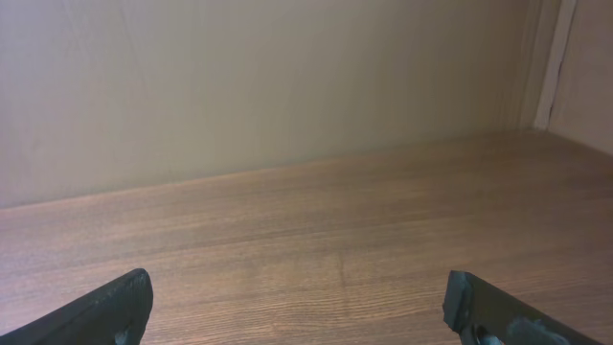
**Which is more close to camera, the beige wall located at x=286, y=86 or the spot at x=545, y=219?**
The spot at x=545, y=219

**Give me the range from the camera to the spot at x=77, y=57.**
About 0.539 meters

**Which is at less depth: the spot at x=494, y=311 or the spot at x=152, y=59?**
The spot at x=494, y=311

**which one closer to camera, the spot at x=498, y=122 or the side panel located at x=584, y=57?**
The side panel located at x=584, y=57

